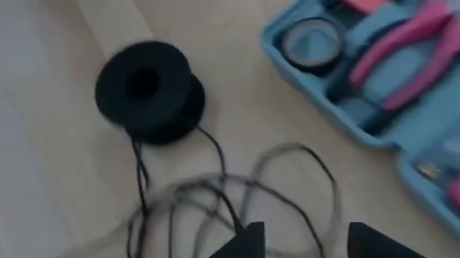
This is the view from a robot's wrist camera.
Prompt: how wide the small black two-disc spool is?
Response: ~6 centimetres

